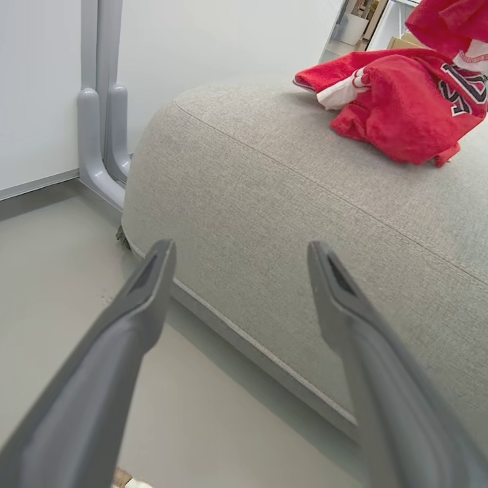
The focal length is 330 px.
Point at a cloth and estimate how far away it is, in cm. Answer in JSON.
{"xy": [411, 100], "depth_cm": 31.6}
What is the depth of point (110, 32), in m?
0.56
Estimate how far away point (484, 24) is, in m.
0.28
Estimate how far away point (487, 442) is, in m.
0.30
